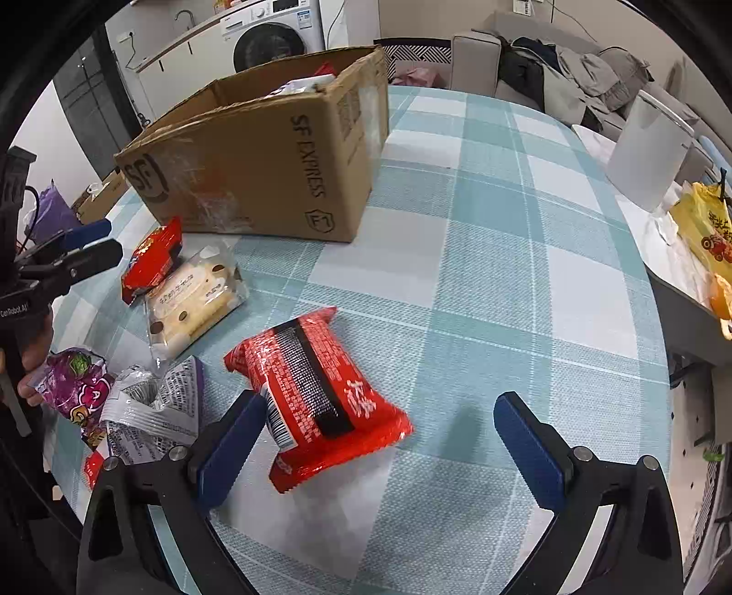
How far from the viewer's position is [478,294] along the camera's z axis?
0.175 m

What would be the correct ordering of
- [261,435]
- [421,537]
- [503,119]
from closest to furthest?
[421,537] < [261,435] < [503,119]

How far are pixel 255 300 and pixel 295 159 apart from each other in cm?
9.8

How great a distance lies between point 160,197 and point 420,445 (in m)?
0.281

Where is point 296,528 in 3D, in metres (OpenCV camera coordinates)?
(-0.043, 0.112, 0.113)

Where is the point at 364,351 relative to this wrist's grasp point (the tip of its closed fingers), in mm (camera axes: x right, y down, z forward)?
(-9, -17, 32)

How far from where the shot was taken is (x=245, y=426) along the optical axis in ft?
0.294

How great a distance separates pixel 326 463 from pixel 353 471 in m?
0.032

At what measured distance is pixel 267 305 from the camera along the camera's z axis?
180 mm

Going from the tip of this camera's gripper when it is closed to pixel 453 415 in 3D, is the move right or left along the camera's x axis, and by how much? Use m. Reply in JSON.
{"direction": "right", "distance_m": 0.039}

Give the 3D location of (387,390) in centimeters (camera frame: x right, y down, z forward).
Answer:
(0.5, 4.0, 14.9)

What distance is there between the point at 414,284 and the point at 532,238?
0.112m

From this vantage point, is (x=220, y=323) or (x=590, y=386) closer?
(x=590, y=386)

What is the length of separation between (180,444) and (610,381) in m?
0.260

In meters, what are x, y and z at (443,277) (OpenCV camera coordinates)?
(0.043, -0.026, 0.183)

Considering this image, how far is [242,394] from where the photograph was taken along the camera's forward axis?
0.100m

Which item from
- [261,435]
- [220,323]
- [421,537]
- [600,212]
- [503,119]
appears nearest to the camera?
[421,537]

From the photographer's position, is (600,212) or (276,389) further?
(600,212)

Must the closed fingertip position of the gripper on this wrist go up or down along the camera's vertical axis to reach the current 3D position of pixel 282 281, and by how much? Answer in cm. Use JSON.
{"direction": "up", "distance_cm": 6.2}

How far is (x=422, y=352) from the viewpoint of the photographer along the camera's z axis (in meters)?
0.158

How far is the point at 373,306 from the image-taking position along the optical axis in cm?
17.5

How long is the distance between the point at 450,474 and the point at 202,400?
15.2 cm

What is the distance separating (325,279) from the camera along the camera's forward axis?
7.35 inches

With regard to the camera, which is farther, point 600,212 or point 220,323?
point 600,212

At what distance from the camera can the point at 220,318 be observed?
0.563ft

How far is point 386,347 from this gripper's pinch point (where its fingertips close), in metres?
0.038

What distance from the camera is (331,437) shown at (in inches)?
4.20
